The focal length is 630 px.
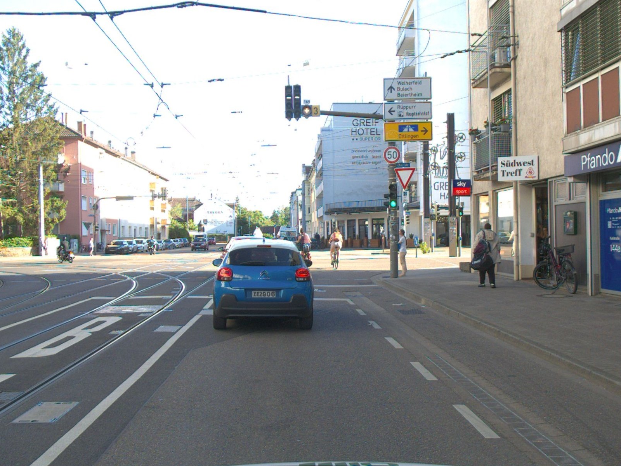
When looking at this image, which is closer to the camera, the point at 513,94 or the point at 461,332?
the point at 461,332

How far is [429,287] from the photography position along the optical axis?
54.9ft

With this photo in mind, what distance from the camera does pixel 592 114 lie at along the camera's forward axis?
12237mm

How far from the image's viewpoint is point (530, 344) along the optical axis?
8420 millimetres

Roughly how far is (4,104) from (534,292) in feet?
193

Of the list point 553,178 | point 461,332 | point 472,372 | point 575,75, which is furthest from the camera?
point 553,178

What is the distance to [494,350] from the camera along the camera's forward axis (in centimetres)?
844

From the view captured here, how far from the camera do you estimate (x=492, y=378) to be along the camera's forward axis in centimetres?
697

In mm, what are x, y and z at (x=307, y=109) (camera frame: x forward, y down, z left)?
(21760, -4086, 84)

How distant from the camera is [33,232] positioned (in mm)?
68044

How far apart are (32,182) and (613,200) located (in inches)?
2231

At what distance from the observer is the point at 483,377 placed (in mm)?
6912

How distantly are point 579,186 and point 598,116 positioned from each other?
269cm

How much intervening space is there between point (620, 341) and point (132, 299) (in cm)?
1126

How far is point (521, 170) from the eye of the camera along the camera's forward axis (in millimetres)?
16238

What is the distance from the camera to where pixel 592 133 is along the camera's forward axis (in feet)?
39.9

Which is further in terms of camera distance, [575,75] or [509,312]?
[575,75]

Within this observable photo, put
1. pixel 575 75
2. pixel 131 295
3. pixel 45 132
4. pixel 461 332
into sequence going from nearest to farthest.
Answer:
pixel 461 332
pixel 575 75
pixel 131 295
pixel 45 132

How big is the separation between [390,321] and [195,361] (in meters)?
4.88

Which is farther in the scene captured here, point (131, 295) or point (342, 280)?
point (342, 280)

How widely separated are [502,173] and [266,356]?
1054 cm

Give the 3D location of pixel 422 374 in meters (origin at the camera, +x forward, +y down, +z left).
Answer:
(7.20, 1.55, -1.28)

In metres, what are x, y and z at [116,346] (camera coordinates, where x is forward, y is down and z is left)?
(8.83, 1.52, 2.72)
